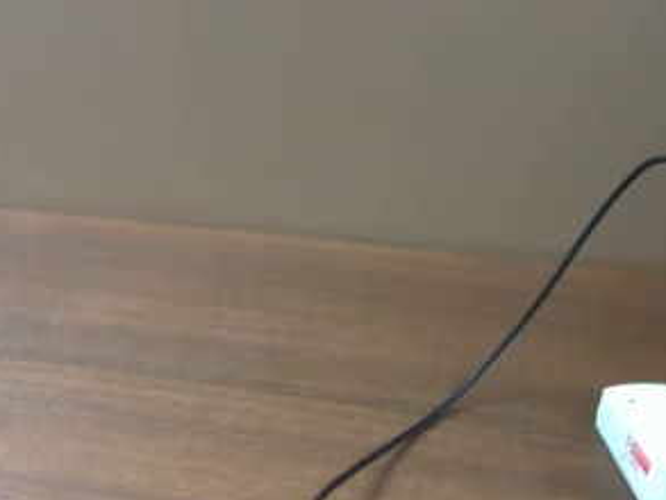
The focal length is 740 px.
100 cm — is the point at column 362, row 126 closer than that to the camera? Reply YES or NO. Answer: YES.
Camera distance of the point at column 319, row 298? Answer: ~54.7 cm.
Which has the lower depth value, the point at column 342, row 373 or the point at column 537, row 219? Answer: The point at column 342, row 373.
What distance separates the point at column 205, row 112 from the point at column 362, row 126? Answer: ~13.3 cm.
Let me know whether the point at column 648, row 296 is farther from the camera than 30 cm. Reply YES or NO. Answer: YES.
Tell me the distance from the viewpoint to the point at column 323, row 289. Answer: ~55.9 cm.
